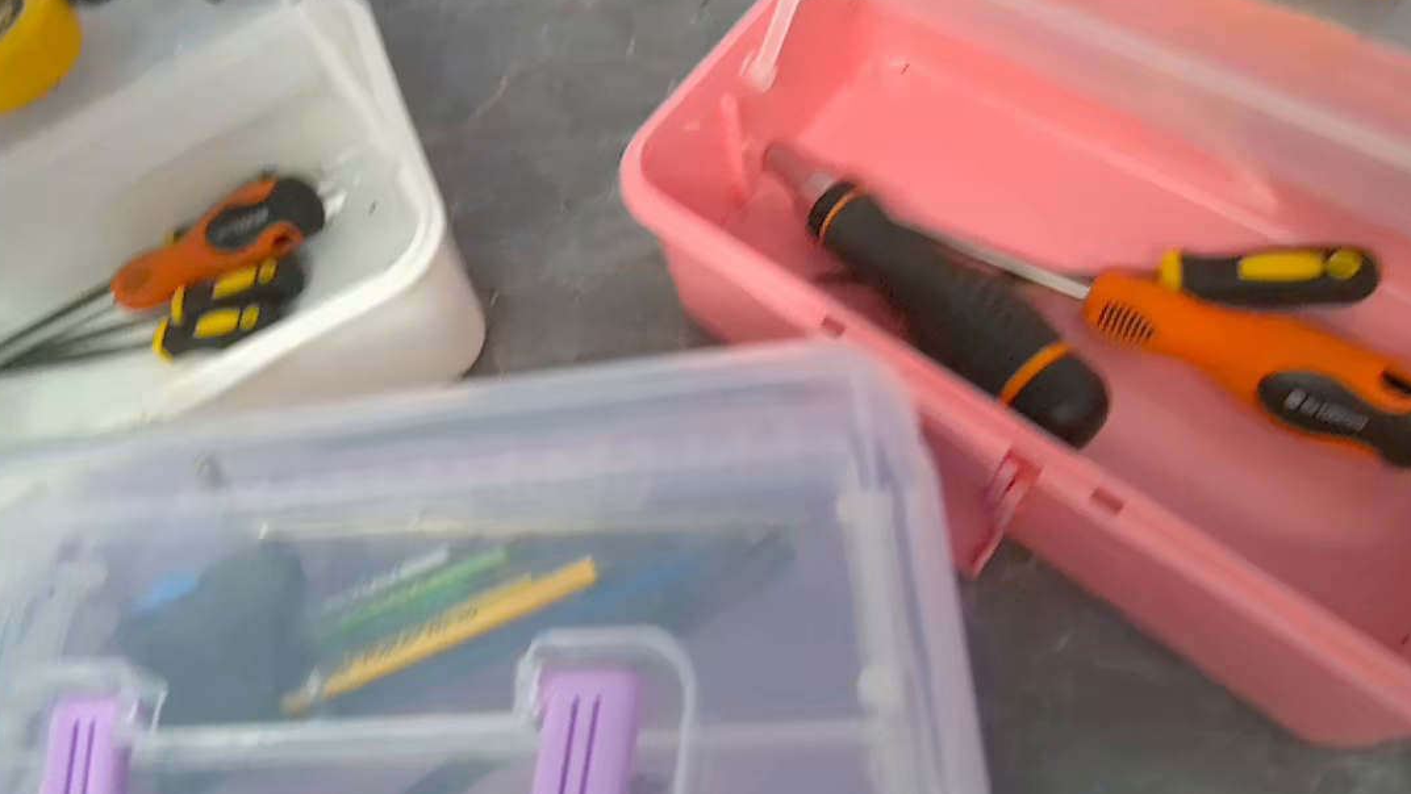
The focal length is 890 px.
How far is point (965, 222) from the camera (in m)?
0.337
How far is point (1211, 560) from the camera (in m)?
0.209
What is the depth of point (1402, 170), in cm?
21.1
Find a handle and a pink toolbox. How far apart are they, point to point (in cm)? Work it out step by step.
Handle: at (1335, 391), depth ≈ 25.5 cm
Pink toolbox: at (1387, 600), depth ≈ 25.6 cm
Offset across the image ≈ 5.9 cm
Depth offset = 25.6 - 25.5 = 0.1 cm
Distance = sqrt(offset across the image^2 + depth offset^2) = sqrt(5.9^2 + 0.1^2) = 5.9 cm
